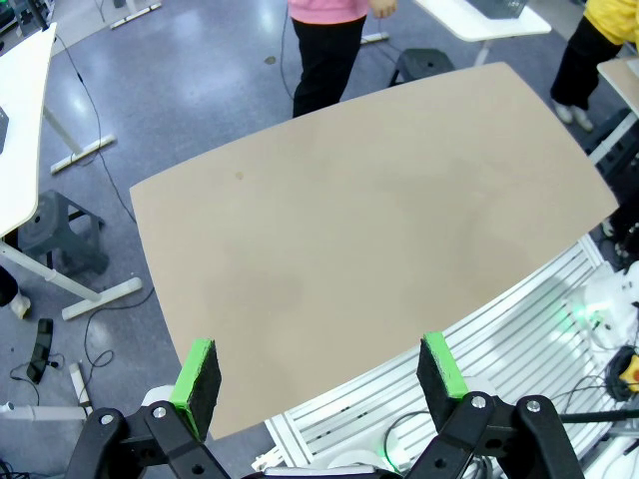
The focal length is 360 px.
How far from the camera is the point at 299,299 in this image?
694 millimetres

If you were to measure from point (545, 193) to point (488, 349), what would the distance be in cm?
42.3

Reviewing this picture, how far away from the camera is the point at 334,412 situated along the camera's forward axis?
2.431 ft

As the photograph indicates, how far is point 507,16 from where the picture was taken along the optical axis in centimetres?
110.2

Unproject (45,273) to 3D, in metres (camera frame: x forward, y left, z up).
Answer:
(1.136, 1.072, -0.108)

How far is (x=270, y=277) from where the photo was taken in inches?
27.94

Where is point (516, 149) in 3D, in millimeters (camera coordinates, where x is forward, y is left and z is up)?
(846, -530, 260)

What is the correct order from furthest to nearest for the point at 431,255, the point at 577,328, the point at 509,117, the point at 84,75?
the point at 84,75
the point at 509,117
the point at 577,328
the point at 431,255

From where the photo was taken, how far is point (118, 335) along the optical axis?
1518 millimetres

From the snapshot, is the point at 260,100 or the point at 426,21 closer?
the point at 260,100

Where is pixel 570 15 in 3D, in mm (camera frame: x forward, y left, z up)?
(2758, -2872, 2630)

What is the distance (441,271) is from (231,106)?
5.805ft

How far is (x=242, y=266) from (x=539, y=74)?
9.177ft

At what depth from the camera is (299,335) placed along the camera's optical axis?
66.6cm

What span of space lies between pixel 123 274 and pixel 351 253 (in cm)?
138.4

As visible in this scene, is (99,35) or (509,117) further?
(99,35)

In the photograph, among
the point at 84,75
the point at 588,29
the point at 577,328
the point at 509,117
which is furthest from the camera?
the point at 84,75

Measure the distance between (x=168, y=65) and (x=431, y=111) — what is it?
6.960 ft

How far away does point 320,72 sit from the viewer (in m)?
1.277

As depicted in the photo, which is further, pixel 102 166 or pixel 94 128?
pixel 94 128

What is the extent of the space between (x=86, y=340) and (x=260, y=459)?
1.021m

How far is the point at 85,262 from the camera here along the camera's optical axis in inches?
59.55

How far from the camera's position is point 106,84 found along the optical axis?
7.107 feet
